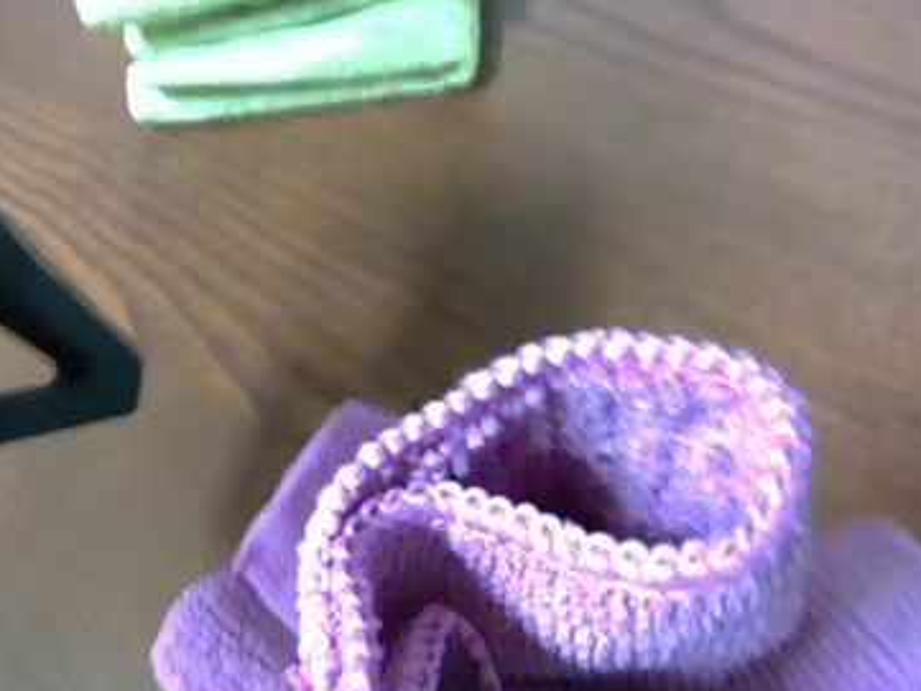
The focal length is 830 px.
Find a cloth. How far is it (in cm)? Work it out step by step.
Pixel: (251, 47)
Endpoints: (131, 50), (478, 50)
Apparent span = 478 - 131 = 347 px
Actual span ≈ 14.8 cm
Depth = focal length × actual span / apparent span = 830 × 14.8 / 347 = 35.4 cm
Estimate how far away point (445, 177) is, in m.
0.312
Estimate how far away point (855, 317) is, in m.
0.234
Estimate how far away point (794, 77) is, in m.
0.286
